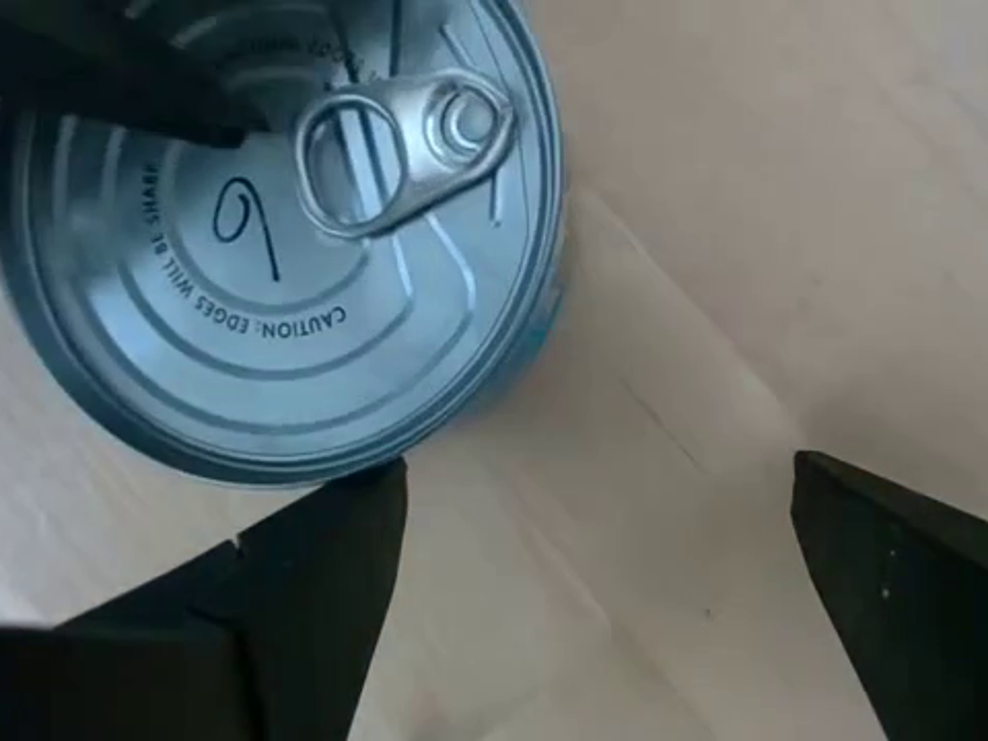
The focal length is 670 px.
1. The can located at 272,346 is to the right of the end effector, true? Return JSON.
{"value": false}
